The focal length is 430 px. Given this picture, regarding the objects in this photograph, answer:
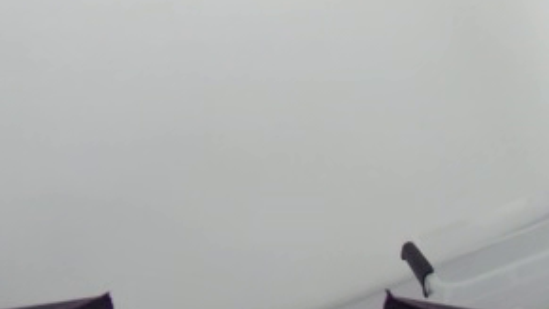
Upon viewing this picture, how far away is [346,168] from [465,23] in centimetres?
41.1

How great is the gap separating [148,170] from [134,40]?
23.9cm

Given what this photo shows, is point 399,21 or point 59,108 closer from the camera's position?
point 59,108

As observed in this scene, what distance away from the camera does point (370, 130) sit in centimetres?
78.3

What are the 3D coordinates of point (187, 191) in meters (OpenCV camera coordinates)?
(-0.152, 0.064, 0.740)

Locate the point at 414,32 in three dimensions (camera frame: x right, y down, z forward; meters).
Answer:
(0.277, -0.244, 0.796)

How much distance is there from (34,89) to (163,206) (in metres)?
0.333

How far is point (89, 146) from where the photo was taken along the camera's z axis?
0.718 meters

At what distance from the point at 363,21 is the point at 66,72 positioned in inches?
22.10

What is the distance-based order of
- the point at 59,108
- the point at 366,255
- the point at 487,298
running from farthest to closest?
1. the point at 366,255
2. the point at 59,108
3. the point at 487,298

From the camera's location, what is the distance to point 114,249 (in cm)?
72.1

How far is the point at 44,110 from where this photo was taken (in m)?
0.707

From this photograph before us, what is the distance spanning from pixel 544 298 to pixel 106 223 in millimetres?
681

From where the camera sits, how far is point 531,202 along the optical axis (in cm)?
83.2

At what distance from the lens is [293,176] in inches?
30.08

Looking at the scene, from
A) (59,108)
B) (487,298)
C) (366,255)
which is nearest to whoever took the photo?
(487,298)

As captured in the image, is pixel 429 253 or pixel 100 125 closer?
pixel 100 125

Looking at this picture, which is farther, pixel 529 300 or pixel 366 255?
pixel 366 255

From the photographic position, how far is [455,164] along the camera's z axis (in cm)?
80.6

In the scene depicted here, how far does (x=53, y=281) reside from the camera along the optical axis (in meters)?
0.704

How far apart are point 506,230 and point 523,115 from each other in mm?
254

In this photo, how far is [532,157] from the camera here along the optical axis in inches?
32.80

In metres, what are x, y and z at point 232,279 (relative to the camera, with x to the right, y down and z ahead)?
(-0.074, 0.227, 0.749)
